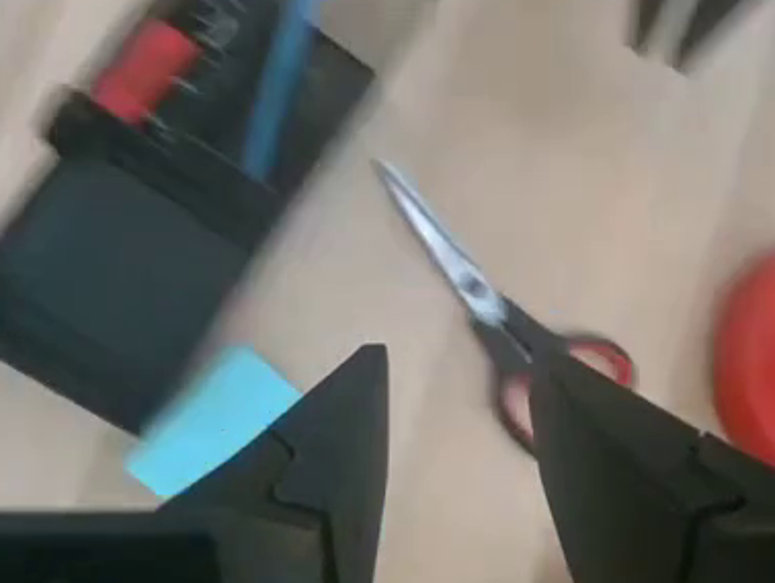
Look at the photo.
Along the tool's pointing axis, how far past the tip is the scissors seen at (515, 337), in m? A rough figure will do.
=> about 0.22 m
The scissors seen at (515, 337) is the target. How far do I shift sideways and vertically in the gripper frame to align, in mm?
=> 60 mm right, then 101 mm down
